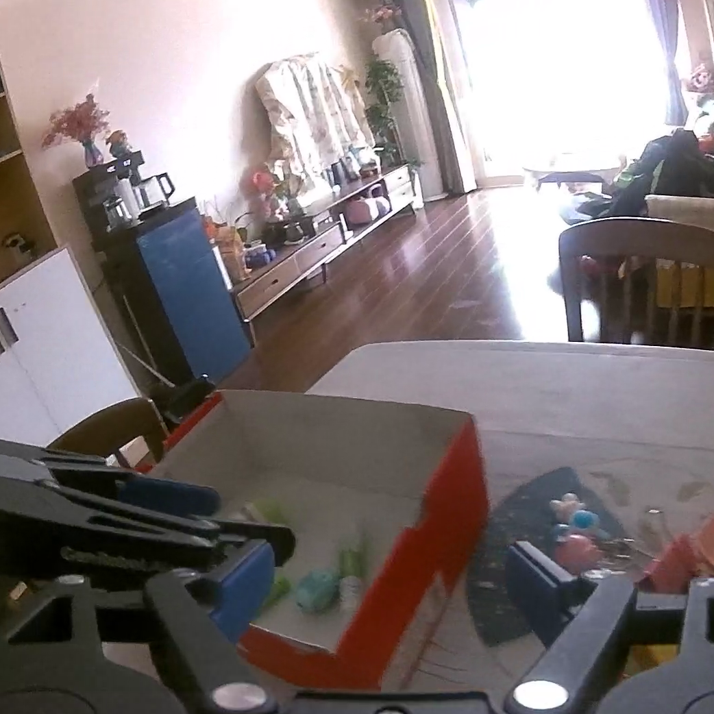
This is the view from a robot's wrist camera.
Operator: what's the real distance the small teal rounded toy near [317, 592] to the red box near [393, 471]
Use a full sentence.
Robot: Going straight from the small teal rounded toy near [317, 592] to the red box near [393, 471] covers 5.1 inches.
